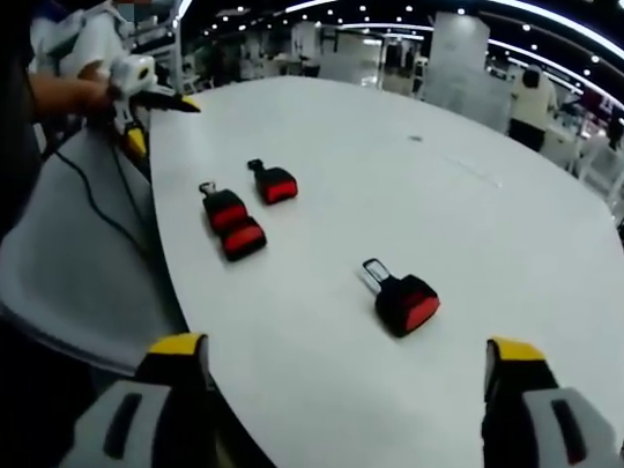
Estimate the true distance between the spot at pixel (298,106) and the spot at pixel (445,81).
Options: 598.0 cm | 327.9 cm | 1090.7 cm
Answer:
327.9 cm
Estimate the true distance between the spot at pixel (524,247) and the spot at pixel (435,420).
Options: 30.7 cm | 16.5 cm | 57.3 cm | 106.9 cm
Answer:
30.7 cm
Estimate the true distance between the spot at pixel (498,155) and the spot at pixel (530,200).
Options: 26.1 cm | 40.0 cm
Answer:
26.1 cm
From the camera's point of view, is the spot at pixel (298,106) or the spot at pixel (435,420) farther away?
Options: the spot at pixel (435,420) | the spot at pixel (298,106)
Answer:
the spot at pixel (298,106)
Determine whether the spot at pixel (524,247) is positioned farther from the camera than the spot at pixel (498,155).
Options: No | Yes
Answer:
No
